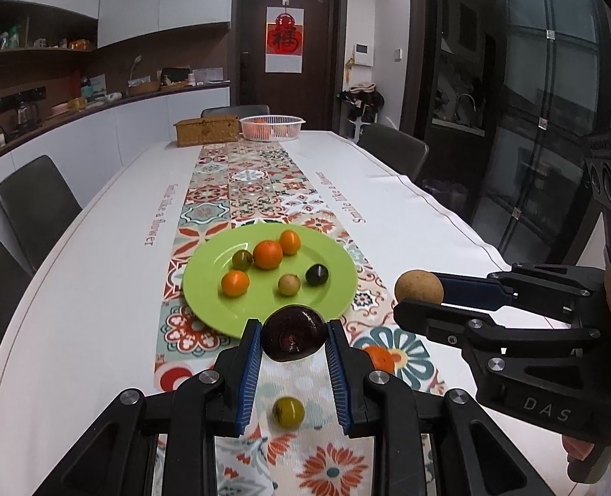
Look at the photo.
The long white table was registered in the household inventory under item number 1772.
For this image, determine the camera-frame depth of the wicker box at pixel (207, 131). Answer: The camera is 927 mm from the wicker box at pixel (207, 131).
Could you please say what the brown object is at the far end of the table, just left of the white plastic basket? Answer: A wicker basket
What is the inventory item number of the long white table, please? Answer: 1772
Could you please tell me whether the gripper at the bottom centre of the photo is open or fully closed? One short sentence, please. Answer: It is partly open, with something between its fingers.
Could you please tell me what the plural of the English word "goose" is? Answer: Geese
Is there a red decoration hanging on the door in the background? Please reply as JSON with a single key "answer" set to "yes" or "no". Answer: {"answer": "yes"}
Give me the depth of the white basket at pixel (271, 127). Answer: I'd estimate 931 mm.
